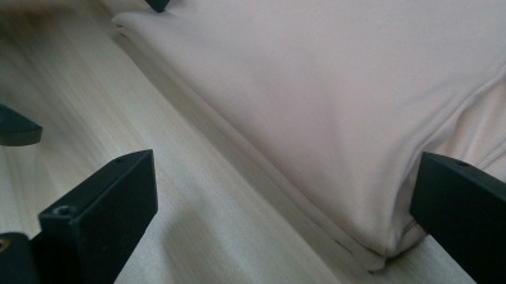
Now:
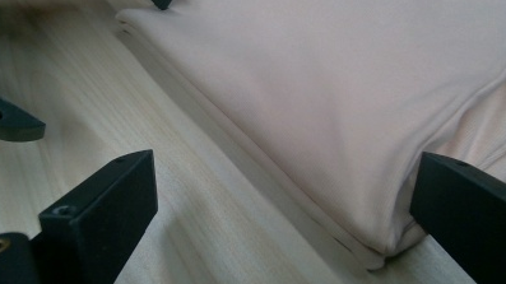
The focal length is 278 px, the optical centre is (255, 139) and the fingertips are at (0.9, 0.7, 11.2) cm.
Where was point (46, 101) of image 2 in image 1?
[43, 104]
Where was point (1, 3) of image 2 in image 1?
out of view
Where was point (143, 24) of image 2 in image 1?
[140, 28]
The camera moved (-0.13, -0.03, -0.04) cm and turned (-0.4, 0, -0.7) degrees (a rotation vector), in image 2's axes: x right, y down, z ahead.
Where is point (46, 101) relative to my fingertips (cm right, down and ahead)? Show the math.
Same point in image 1: (43, 104)
Lens distortion: small
With the camera's turn undone = (43, 104) rotated by (0.4, 0, 0.7) degrees = (43, 99)
Shift in x = 43 - 46 = -3 px, too small to triangulate
Depth by eye ≈ 13.5 cm
Right of the camera ≈ -10.3 cm
Down from the camera ≈ -1.9 cm
From the fingertips = (right, down, depth) - fingertips = (-10.3, -1.9, 13.5) - (0.9, 0.7, 11.2) = (-11.2, -2.6, 2.3) cm
Between the fingers? no
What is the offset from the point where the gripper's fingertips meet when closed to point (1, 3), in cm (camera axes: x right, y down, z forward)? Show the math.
Same point in image 1: out of view, so can't triangulate
Depth by eye ≈ 17.6 cm
Right of the camera = (x - centre x) × depth / focal length = (1 - 255) × 17.6 / 278 = -16.1 cm
Down from the camera = (y - centre y) × depth / focal length = (3 - 139) × 17.6 / 278 = -8.6 cm
From the fingertips = (right, down, depth) - fingertips = (-16.1, -8.6, 17.6) - (0.9, 0.7, 11.2) = (-17.0, -9.3, 6.4) cm
Between the fingers? no
